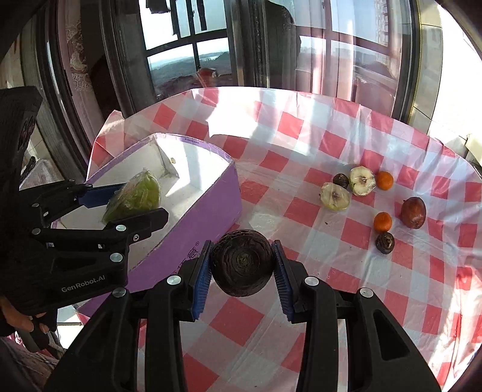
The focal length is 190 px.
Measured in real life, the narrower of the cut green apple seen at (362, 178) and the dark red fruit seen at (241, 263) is the dark red fruit.
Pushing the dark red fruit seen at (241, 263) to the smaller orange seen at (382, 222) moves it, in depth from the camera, farther
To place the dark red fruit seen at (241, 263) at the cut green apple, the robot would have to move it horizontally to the right in the image.
